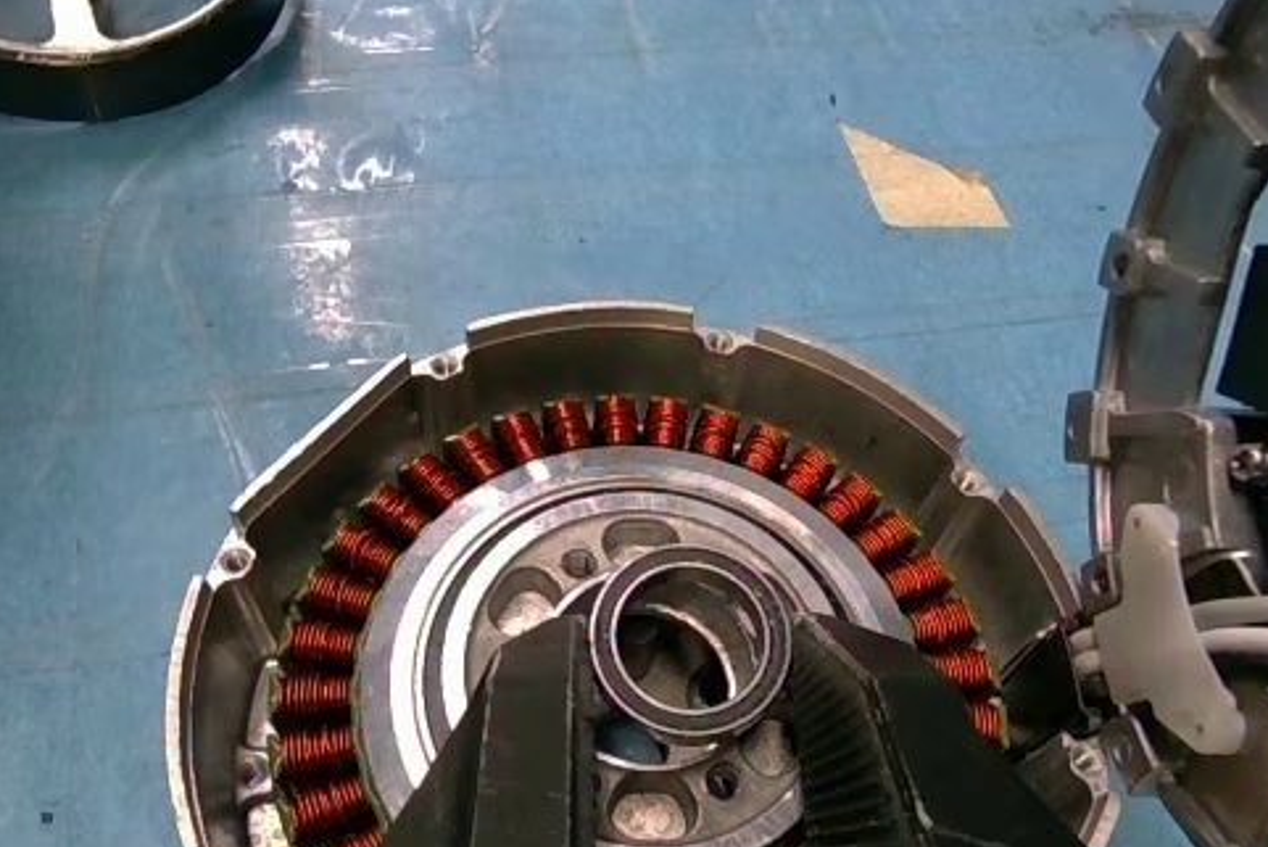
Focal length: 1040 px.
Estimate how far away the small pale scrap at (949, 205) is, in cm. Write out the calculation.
True span ≈ 2.9 cm
Opposite edges: (861, 172), (1006, 227)
Span in pixels = √((1006 − 861)² + (227 − 172)²) = 155 px
Distance from the camera = focal length × true span / span in pixels = 1040 × 2.9 / 155 = 19.5 cm
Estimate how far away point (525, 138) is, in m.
0.193
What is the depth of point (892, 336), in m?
0.176
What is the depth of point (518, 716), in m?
0.080
